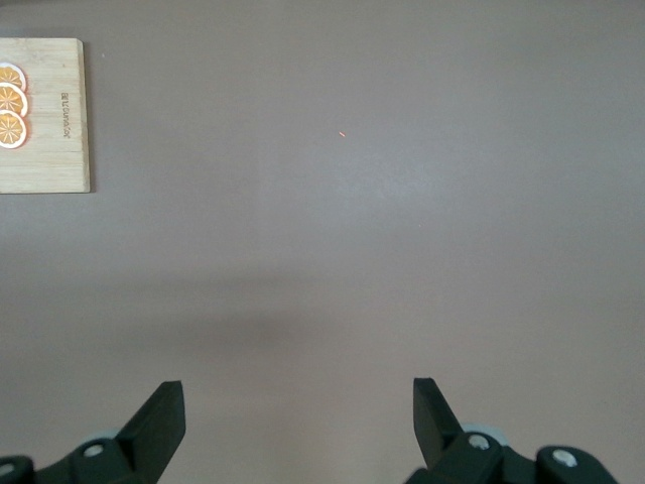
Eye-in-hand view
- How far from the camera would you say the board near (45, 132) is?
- About 60.7 cm.
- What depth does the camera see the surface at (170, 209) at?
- About 63.4 cm.
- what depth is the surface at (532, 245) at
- About 64.3 cm.
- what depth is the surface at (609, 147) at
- About 63.2 cm.
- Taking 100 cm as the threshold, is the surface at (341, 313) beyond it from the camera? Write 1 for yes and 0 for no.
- 0
